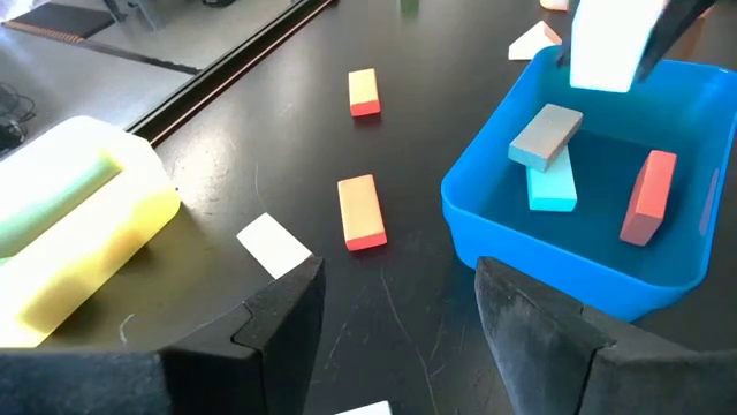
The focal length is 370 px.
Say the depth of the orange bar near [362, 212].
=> 0.276 metres
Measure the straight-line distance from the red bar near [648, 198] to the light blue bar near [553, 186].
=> 0.055 metres
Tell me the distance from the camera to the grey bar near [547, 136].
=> 0.268 metres
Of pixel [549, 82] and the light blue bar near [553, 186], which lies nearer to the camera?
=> The light blue bar near [553, 186]
